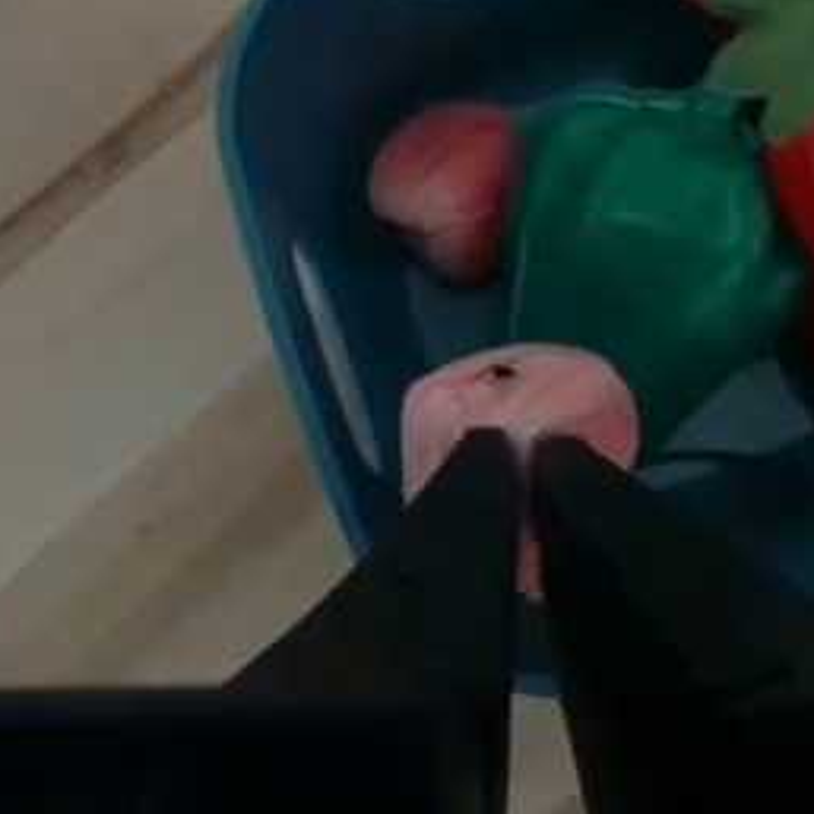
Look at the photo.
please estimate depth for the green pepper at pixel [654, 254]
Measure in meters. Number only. 0.14
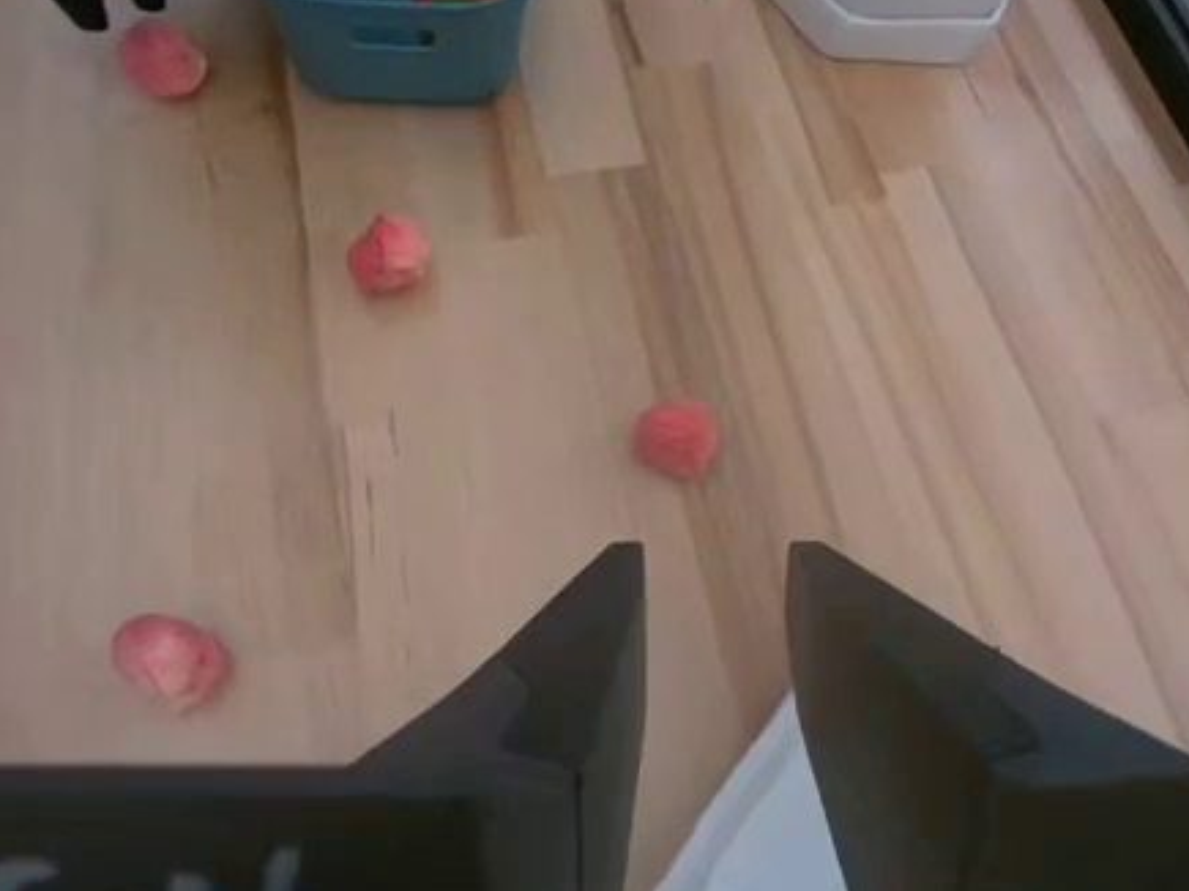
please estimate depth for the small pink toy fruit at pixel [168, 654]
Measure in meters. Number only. 0.25
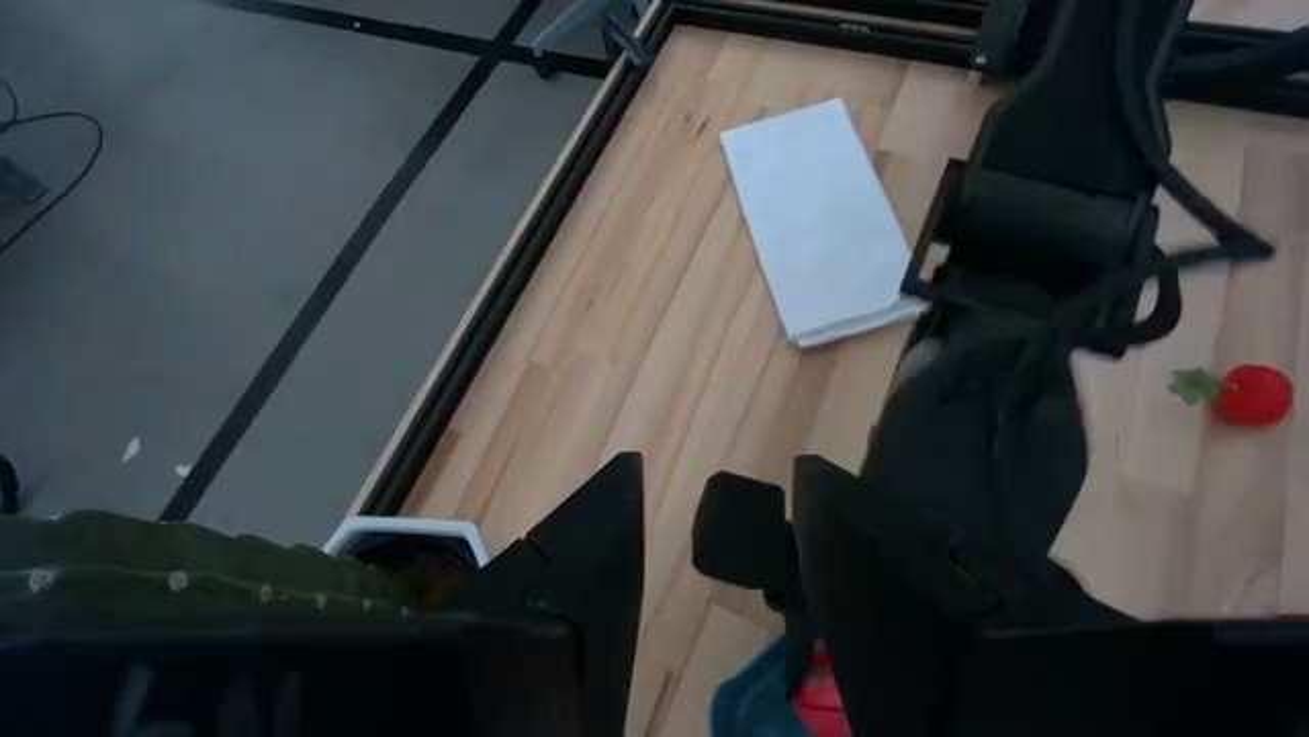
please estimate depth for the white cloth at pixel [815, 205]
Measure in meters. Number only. 0.57
